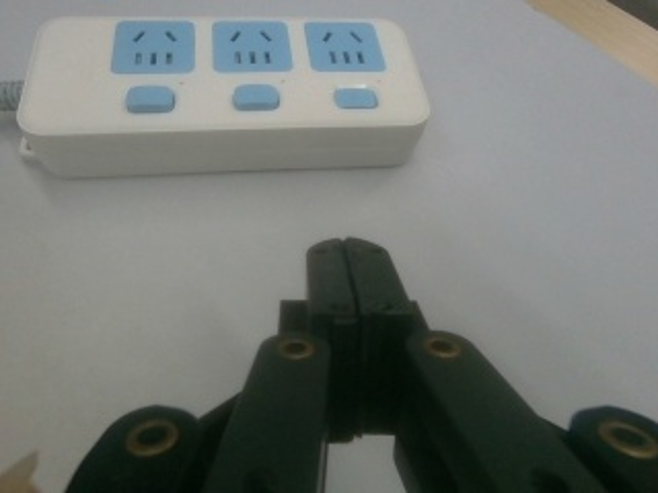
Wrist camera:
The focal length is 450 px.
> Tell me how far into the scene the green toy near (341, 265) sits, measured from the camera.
This image doesn't seem to have a green toy in it.
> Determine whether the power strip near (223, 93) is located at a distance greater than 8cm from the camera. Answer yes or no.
Yes
